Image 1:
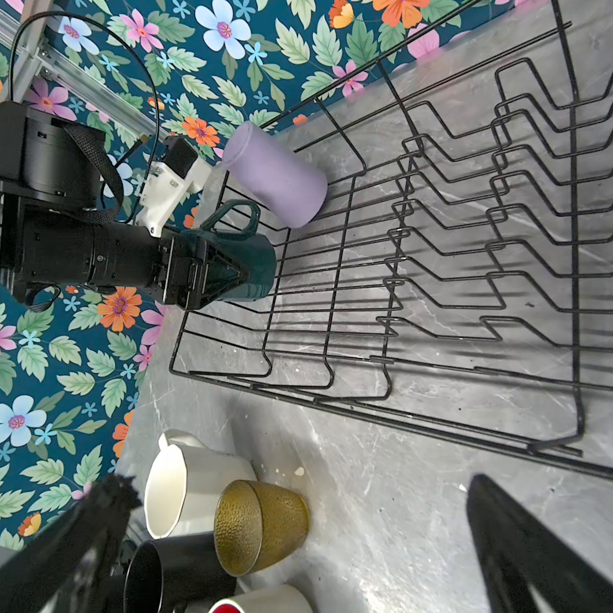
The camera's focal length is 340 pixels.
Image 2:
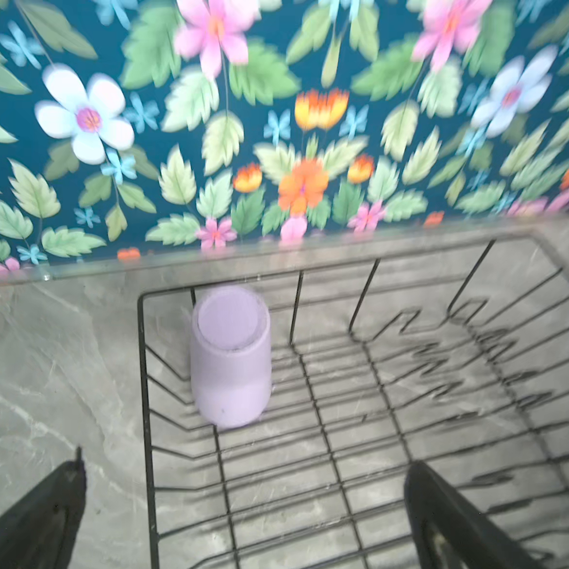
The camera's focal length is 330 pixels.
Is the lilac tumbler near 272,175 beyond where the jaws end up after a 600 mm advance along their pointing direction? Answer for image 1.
no
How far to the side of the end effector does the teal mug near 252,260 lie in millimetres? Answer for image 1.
41 left
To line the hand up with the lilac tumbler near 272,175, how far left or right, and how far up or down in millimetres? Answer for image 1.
19 left, 20 up
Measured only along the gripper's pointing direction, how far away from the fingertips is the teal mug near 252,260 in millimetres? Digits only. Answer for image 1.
311
